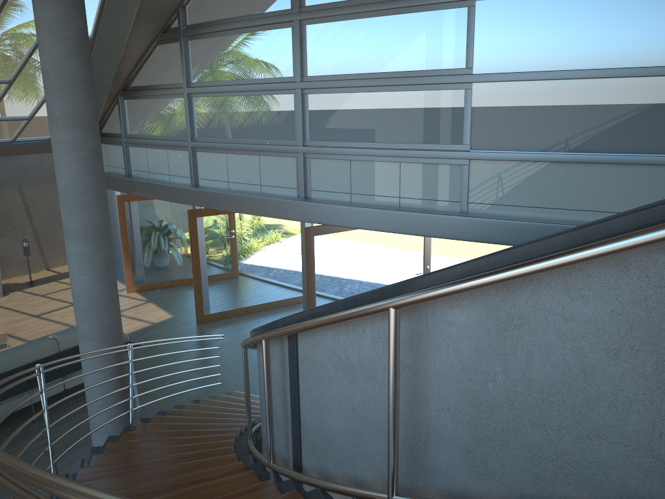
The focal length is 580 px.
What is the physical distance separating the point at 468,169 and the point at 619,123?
1.68 meters

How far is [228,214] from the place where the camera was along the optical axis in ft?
31.9

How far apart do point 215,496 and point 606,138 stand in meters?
5.41

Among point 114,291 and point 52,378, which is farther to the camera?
point 52,378

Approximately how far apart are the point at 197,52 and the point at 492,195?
5.35 m

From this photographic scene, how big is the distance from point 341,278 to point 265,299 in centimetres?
249

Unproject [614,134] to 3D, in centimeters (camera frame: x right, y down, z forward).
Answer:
(299, -122, 611)

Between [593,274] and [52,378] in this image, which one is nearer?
[593,274]

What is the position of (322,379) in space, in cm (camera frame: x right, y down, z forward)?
(-4, 57, 255)

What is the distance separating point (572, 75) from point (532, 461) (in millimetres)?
5427

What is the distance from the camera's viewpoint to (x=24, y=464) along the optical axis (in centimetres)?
75

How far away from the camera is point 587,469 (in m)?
1.58

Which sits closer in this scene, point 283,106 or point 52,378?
point 52,378

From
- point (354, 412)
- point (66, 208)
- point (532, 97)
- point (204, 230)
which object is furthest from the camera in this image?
point (204, 230)

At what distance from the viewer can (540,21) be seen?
6.20 metres

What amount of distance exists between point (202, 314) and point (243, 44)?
14.5 ft

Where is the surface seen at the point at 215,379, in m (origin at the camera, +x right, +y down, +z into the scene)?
(-1.59, 1.77, 7.82)

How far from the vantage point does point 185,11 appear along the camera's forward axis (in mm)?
9240

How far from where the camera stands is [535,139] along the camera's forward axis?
6.50 meters

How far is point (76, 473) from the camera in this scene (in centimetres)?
362

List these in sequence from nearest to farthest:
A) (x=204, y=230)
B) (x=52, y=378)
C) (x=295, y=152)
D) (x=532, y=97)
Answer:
(x=532, y=97) → (x=52, y=378) → (x=295, y=152) → (x=204, y=230)

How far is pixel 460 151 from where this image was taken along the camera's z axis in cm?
693

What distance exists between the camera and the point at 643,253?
54.4 inches
